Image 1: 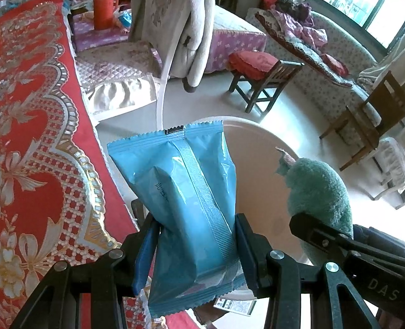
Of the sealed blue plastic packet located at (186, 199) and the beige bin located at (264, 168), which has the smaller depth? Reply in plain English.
The sealed blue plastic packet, it seems.
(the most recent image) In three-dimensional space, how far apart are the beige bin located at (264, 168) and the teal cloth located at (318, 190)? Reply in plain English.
Approximately 23 centimetres.
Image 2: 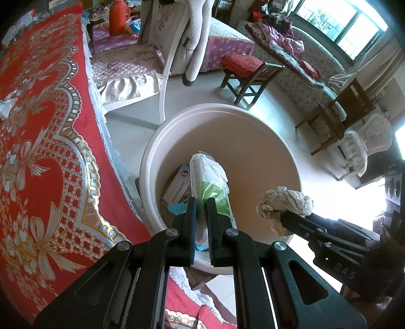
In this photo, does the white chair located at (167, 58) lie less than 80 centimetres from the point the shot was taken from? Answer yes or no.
yes
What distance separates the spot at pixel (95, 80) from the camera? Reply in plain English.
The camera is 48 centimetres from the spot at pixel (95, 80).
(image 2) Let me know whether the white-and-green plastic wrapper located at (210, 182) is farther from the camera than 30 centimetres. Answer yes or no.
no
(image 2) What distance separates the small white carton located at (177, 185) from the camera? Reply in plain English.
About 39 centimetres from the camera.
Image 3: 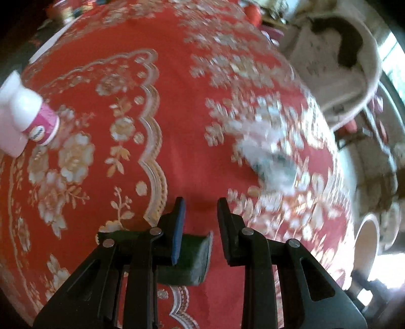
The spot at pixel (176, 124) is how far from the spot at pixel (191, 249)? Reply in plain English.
Estimated: 11 centimetres.
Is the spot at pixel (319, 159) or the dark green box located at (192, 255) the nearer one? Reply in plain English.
The dark green box located at (192, 255) is nearer the lens.
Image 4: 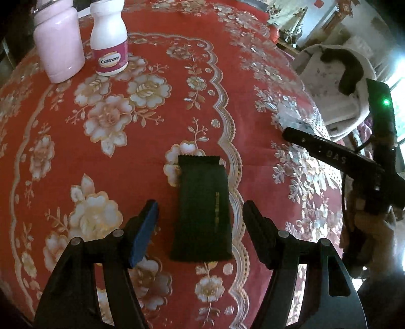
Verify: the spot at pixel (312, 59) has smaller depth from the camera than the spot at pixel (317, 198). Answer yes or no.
no
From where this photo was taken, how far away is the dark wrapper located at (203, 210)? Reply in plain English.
The camera is 12 centimetres from the dark wrapper located at (203, 210).
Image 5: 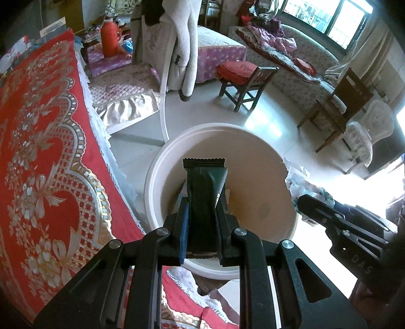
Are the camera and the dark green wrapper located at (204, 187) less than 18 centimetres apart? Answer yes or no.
yes
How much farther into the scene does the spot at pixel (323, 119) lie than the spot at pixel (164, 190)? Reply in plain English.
The spot at pixel (323, 119) is farther by 107 centimetres.
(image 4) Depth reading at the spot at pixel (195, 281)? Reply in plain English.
Approximately 11 centimetres.
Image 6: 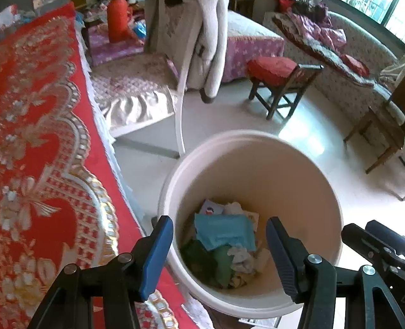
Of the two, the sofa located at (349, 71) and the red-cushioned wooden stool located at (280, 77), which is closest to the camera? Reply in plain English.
The red-cushioned wooden stool, I think.
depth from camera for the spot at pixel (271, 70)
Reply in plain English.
About 108 centimetres.
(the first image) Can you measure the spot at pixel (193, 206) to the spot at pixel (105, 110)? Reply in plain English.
I'd say 65 centimetres.
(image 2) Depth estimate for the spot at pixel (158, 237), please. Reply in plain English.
I'd say 7 centimetres.
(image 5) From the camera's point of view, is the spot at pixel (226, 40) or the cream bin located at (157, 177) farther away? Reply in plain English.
The spot at pixel (226, 40) is the farther one.
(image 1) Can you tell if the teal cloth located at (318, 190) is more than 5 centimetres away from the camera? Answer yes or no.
yes
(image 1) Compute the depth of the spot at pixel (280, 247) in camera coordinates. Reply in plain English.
About 30 centimetres from the camera.
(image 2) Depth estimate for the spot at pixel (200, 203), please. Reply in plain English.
Depth: 11 centimetres.
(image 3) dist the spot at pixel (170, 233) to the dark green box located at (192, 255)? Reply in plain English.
Straight line: 3 centimetres.
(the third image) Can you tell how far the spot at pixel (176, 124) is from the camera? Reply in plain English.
The spot at pixel (176, 124) sits about 15 centimetres away.
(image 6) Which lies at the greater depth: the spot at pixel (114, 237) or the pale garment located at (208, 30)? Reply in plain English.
The pale garment located at (208, 30) is farther.
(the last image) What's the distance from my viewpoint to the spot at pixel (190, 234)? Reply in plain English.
It's 39 centimetres away.
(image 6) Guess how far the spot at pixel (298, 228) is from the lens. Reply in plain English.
Somewhere near 33 centimetres.
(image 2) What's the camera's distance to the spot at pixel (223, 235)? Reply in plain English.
8 centimetres or so.
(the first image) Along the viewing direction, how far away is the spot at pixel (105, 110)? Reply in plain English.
The spot at pixel (105, 110) sits about 61 centimetres away.
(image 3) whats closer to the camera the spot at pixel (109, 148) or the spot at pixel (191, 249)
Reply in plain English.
The spot at pixel (191, 249) is nearer the lens.
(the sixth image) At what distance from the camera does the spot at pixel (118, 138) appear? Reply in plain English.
Depth: 111 centimetres.
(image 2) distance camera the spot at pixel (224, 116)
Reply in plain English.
Roughly 26 centimetres.
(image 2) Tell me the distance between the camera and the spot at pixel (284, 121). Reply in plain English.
It's roughly 140 centimetres from the lens.
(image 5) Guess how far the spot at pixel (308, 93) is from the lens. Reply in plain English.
The camera is 137 centimetres from the spot at pixel (308, 93).
